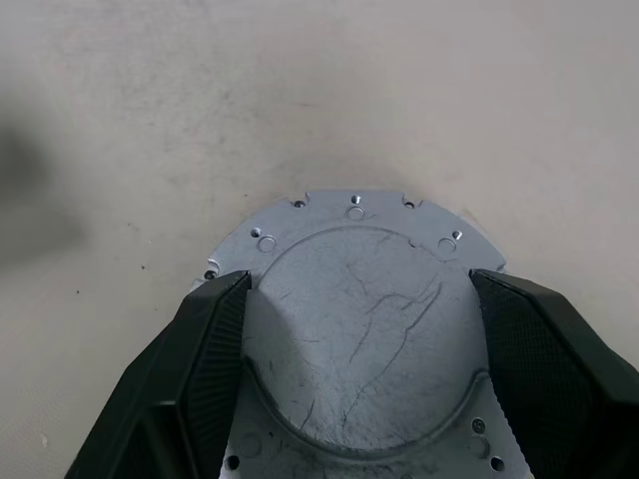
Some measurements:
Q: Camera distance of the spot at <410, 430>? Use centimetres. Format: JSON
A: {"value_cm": 8.0}
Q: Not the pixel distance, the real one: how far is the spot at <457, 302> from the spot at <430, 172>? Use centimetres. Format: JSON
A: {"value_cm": 7.7}
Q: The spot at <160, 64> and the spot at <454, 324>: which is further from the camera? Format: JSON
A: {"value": "spot at <160, 64>"}
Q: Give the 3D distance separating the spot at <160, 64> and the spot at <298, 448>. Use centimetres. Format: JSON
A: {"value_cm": 16.7}
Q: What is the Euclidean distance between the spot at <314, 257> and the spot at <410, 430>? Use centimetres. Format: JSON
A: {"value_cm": 4.4}
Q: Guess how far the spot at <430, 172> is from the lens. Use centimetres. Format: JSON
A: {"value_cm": 15.6}
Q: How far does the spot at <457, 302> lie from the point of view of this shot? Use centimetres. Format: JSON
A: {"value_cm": 9.3}
